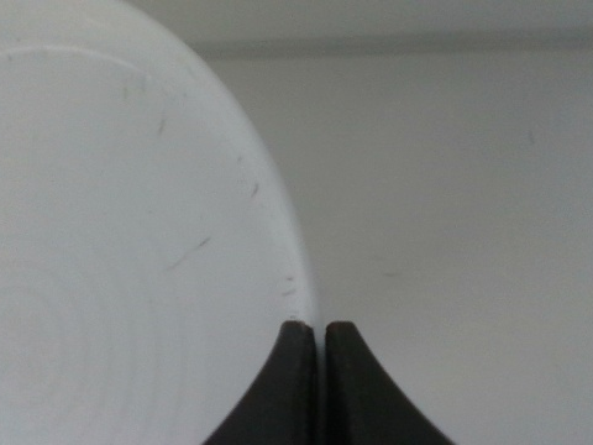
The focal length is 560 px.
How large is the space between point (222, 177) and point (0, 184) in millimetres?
61

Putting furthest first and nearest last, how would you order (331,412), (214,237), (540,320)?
(540,320) > (214,237) > (331,412)

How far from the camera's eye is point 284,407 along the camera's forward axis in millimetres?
83

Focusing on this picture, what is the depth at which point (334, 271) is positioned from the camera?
0.701 ft

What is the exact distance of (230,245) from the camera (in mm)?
140

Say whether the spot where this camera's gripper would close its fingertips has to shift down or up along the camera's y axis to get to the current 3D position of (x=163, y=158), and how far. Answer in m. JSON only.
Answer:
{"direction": "up", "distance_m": 0.048}

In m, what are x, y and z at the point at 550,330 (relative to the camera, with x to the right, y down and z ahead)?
(0.090, 0.038, 0.200)

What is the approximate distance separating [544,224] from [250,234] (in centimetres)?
11.9

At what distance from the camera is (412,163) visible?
0.213 metres

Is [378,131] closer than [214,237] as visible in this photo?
No

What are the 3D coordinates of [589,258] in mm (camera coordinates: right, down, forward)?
(104, 13, 201)

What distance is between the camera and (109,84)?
0.145m

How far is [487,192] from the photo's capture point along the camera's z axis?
0.208m

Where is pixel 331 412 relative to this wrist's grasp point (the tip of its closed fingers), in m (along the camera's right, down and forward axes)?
(0.002, 0.003, -0.018)

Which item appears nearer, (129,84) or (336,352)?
(336,352)

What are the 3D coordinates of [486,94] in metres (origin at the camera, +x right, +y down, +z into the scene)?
(0.071, -0.048, 0.211)

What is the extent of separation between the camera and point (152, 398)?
14.3 cm

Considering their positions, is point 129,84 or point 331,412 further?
point 129,84

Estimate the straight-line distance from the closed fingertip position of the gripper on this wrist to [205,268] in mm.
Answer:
40

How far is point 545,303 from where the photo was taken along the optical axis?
0.202 m

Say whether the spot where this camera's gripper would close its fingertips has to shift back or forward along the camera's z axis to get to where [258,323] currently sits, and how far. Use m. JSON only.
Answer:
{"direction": "forward", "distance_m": 0.021}

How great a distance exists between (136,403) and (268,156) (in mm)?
114

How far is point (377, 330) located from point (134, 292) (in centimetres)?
10.0

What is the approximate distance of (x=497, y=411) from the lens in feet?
0.659

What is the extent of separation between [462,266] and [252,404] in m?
0.141

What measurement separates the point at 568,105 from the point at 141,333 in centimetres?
16.8

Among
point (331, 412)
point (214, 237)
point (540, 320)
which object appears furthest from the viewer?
point (540, 320)
